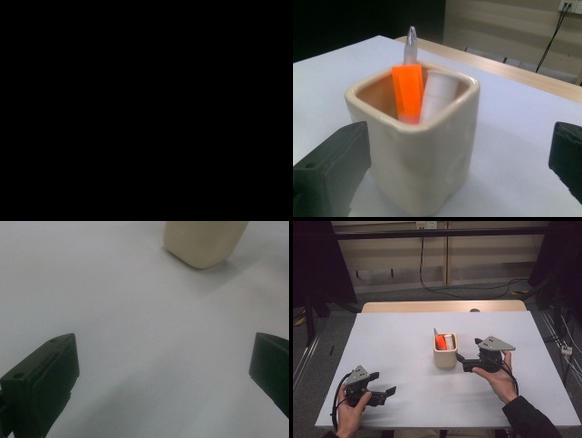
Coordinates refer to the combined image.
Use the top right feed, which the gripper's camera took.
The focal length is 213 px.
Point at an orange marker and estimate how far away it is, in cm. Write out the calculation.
Pixel: (408, 92)
Edges: (391, 77), (422, 74)
Span in pixels = √((422 − 391)² + (77 − 74)²) = 31 px
Real span ≈ 2.3 cm
Distance = focal length × real span ÷ span in pixels = 213 × 2.3 ÷ 31 = 15.8 cm
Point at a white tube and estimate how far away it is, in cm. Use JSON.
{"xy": [439, 95], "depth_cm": 17.3}
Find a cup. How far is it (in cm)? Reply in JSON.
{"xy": [416, 142], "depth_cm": 12.4}
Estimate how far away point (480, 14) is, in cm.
146.7
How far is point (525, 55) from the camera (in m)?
1.425
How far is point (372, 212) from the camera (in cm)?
19.2
